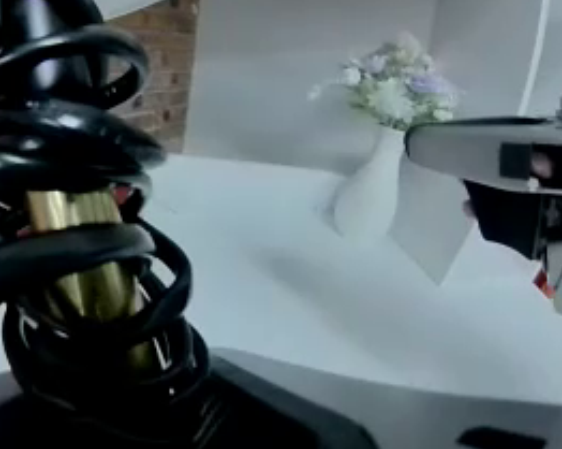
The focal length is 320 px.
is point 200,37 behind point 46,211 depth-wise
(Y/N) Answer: Y
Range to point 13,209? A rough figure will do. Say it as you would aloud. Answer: six centimetres
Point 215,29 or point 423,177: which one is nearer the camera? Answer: point 423,177
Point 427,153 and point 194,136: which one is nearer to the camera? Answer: point 427,153
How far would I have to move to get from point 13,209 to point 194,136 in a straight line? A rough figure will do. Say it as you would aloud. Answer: one hundred nine centimetres
